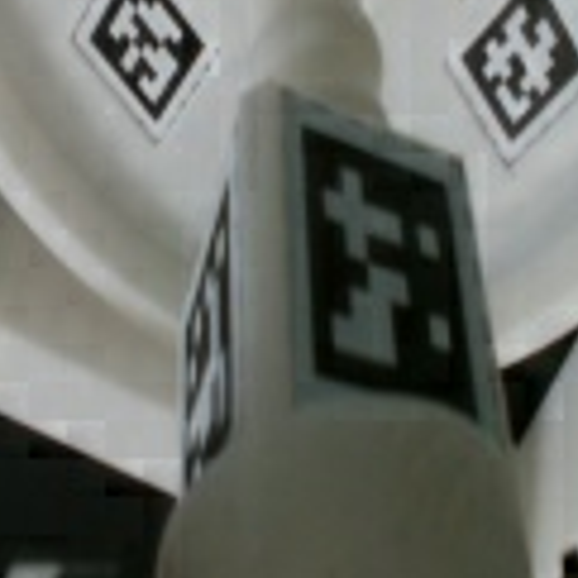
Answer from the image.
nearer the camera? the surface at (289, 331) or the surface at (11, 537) the surface at (289, 331)
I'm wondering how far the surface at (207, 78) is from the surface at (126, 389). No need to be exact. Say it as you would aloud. five centimetres
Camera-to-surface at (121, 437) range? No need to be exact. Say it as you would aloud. nineteen centimetres
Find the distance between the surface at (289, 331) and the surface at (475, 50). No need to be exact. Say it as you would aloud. ten centimetres
